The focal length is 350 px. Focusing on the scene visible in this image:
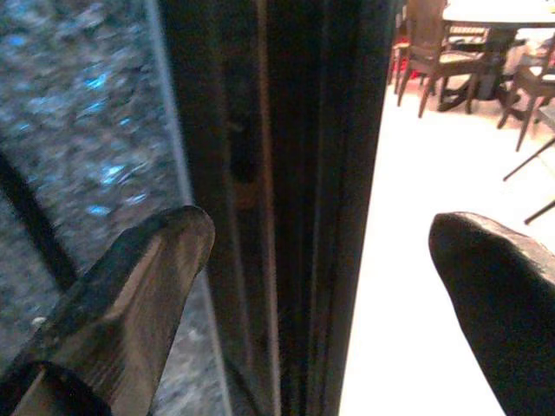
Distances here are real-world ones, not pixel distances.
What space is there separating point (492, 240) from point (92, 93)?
11.3 centimetres

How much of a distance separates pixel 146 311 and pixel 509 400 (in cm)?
7.2

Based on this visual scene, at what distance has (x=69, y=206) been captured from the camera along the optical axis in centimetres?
11.9

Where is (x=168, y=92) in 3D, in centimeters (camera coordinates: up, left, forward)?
(3.4, 3.3, 10.8)

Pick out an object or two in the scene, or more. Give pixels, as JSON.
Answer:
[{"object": "dining table", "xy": [499, 13]}]

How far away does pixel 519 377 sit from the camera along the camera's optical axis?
0.07 m

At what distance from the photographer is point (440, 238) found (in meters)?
0.10

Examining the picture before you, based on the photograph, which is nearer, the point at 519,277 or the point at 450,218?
the point at 519,277

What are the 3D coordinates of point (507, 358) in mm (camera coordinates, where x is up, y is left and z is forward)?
(-31, -46, 68)

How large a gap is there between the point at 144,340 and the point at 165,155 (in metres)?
0.07

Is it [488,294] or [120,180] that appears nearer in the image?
[488,294]

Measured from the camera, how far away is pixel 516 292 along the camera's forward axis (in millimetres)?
67

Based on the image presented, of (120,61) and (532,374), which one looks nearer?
(532,374)

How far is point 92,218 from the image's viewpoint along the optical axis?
124 millimetres

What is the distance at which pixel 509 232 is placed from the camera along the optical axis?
0.08 m

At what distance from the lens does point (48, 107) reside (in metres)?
0.10

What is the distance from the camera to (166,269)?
0.232 ft
